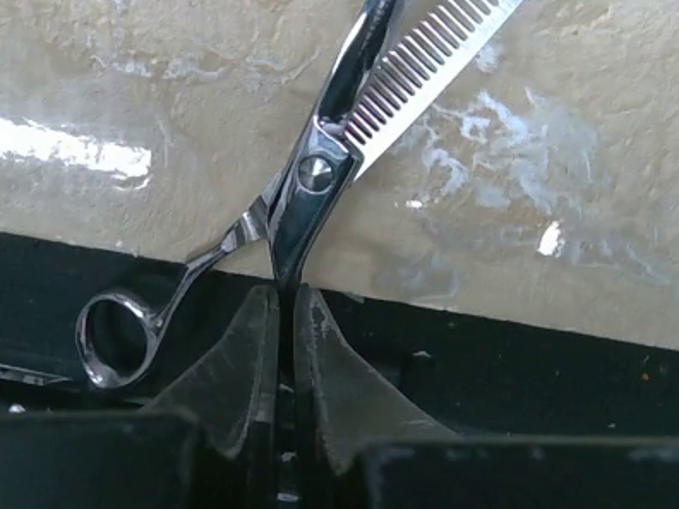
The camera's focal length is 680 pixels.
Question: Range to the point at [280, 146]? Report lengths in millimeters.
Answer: Somewhere near 144 mm.

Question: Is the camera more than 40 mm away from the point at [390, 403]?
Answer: yep

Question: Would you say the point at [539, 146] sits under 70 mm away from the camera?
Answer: nope

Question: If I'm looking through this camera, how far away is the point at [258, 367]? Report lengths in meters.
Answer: Its depth is about 0.098 m.

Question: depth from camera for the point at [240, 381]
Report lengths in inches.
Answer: Its depth is about 3.7 in.

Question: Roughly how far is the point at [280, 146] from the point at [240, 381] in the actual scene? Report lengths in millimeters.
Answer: They're about 65 mm apart.

